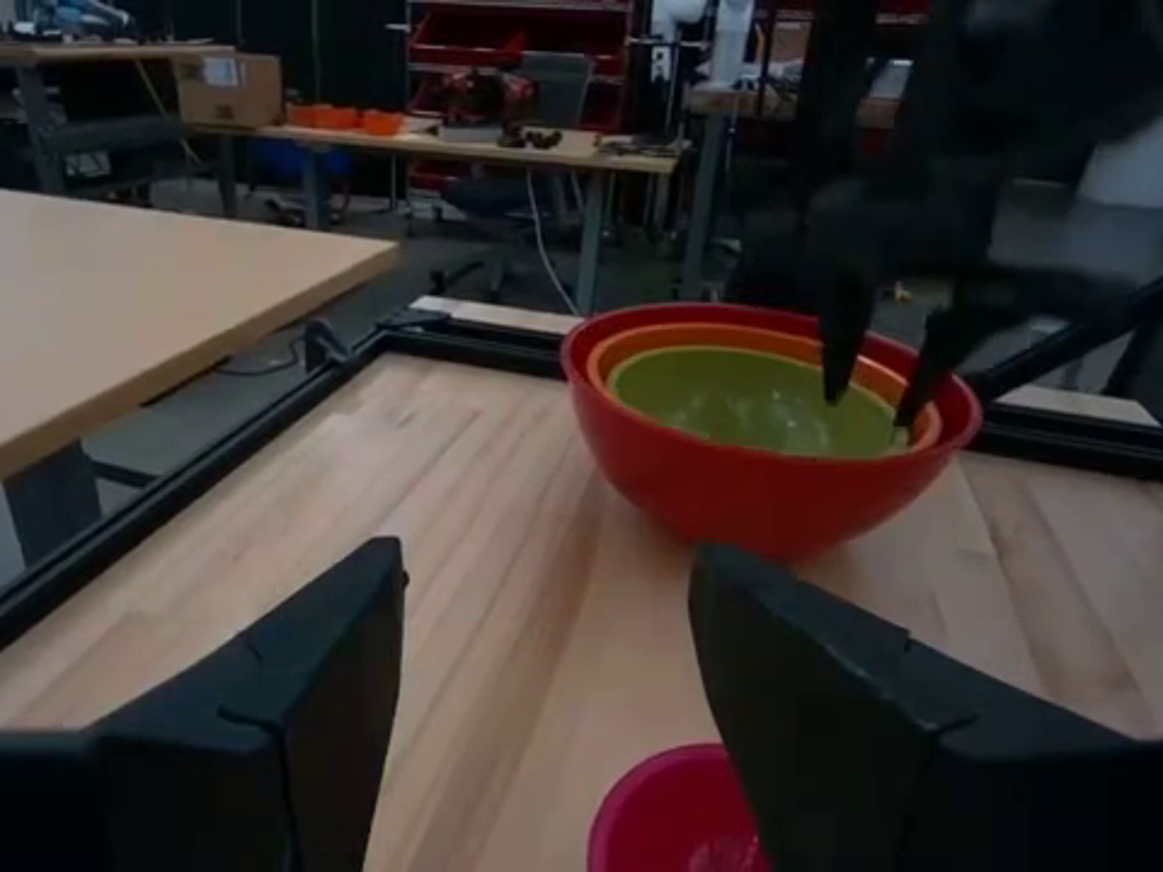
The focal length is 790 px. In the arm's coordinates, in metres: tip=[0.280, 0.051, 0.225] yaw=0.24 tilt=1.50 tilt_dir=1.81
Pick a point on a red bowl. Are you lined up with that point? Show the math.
Red bowl: pixel (764, 500)
Where the gripper would land, going straight down: below the picture
Gap right in the picture ≈ 0.145 m
Gap up in the picture ≈ 0.289 m
Picture right, in the arm's axes = (cos(yaw), sin(yaw)) = (cos(0.24), sin(0.24)) = (0.971, 0.238)
Picture up, in the arm's axes = (-sin(yaw), cos(yaw)) = (-0.238, 0.971)
Move = gap right × picture right + gap up × picture up = 0.145 × (0.971, 0.238) + 0.289 × (-0.238, 0.971) = (0.072, 0.315) m
Target = tip + move = (0.280, 0.051) + (0.072, 0.315) = (0.352, 0.366) m
Distance to move = √(0.072² + 0.315²) = 0.323 m
Lined up (within 0.02 m)? 0.323 ≥ 0.02, so no
